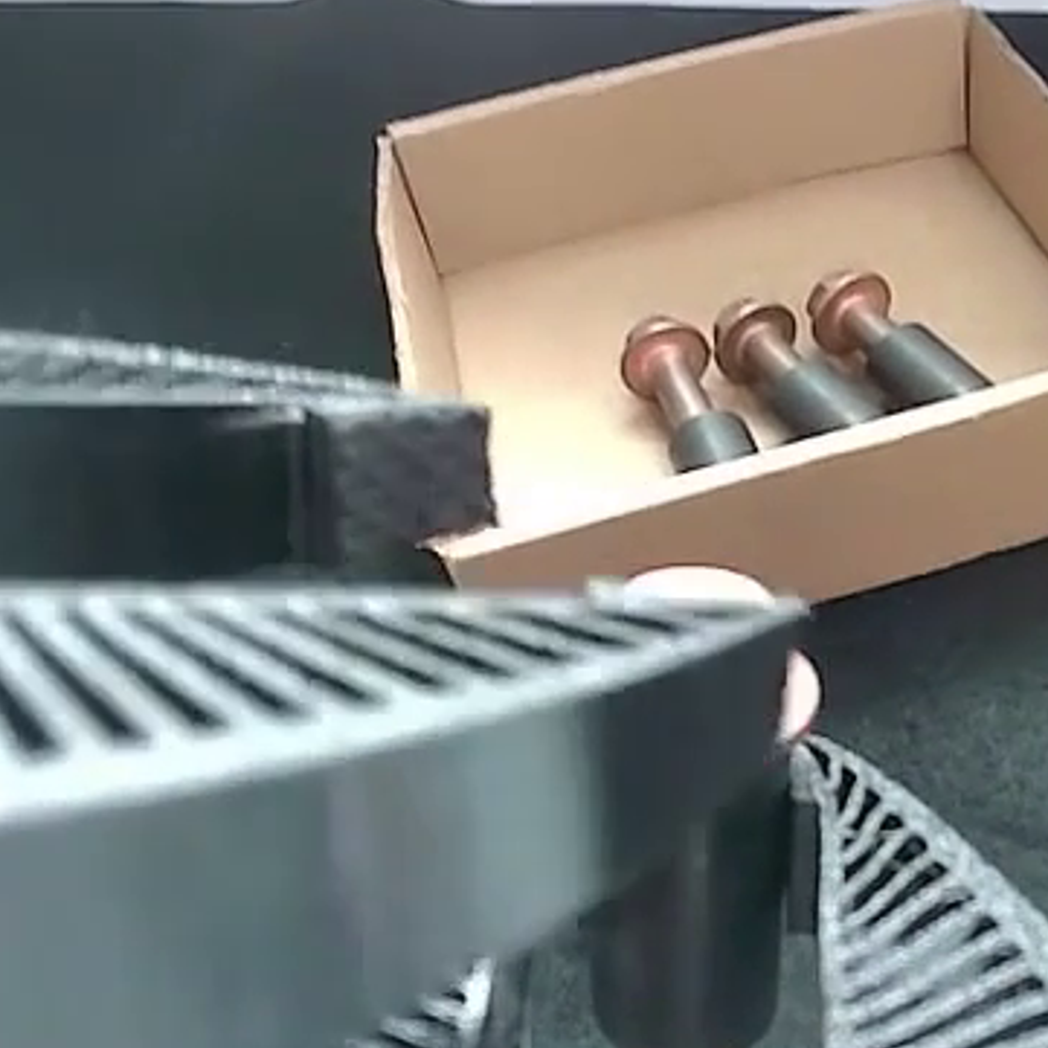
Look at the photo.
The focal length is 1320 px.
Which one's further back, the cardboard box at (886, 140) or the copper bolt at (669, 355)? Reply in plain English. In this photo, of the cardboard box at (886, 140) and the copper bolt at (669, 355), the more distant one is the cardboard box.
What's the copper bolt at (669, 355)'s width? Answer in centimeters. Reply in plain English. For the copper bolt at (669, 355), the width is 2.0 cm.
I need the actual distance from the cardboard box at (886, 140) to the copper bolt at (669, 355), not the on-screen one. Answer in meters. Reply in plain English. Taking depth into account, the cardboard box at (886, 140) and the copper bolt at (669, 355) are 0.104 m apart.
